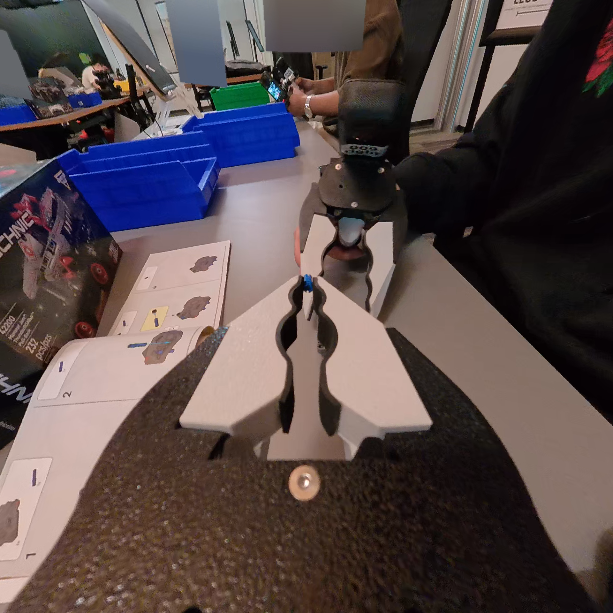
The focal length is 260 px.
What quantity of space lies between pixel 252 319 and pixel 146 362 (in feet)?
0.535

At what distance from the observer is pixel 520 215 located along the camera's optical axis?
0.255 m

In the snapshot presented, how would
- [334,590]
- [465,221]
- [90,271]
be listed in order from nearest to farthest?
[334,590]
[90,271]
[465,221]

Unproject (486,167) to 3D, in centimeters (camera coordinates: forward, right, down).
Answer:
(33.8, 23.7, -18.3)

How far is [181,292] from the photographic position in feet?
1.082

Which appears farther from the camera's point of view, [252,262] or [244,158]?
[244,158]

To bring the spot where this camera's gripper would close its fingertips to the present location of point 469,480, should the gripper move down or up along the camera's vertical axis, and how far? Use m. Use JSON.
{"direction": "down", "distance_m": 0.051}

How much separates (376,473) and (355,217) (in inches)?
9.58

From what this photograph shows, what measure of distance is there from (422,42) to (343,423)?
136.6 cm

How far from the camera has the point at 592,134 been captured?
0.206 metres

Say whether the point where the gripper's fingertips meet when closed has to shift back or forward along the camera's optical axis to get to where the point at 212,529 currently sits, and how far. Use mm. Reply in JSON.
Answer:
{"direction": "back", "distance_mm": 109}

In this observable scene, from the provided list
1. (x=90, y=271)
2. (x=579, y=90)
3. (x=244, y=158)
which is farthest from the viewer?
(x=244, y=158)

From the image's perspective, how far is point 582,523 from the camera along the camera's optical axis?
14.8cm

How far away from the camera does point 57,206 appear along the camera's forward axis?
0.294 meters

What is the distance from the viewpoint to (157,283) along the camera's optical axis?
0.350 m

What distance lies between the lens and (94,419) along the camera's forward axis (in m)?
0.192

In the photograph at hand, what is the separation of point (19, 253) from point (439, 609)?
0.343 metres

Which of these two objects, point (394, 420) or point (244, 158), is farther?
point (244, 158)

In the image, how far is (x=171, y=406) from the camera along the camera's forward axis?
0.068 meters

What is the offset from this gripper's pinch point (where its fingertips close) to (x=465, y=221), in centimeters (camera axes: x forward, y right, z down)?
(20.4, 22.0, -10.4)

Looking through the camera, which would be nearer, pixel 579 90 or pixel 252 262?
pixel 579 90

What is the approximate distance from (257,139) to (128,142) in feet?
0.967

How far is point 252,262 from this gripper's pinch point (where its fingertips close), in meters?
0.230

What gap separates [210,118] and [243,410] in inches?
38.52

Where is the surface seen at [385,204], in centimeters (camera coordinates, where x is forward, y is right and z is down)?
(24.1, 7.4, -9.5)

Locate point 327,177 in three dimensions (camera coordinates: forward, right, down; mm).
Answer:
(250, 20, -126)

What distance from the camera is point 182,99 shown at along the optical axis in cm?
103.7
